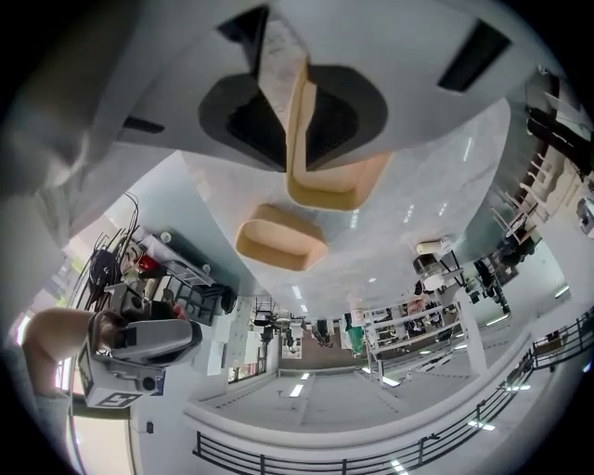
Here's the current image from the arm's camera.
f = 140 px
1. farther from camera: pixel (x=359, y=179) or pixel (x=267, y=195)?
Pixel (x=267, y=195) is farther.
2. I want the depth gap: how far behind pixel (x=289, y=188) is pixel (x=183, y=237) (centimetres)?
Around 117.4 centimetres deeper.
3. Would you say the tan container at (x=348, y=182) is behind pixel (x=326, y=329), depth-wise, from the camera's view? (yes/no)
No.
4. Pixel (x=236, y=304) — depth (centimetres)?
285.3 centimetres.
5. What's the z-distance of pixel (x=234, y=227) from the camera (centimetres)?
That's 27.2 centimetres.
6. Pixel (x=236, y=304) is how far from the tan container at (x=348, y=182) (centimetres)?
I'd say 343.8 centimetres.
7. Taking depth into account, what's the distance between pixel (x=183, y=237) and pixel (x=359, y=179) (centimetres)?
183.4 centimetres
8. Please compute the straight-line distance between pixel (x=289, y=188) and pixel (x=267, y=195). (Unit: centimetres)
I get 5.4 centimetres.
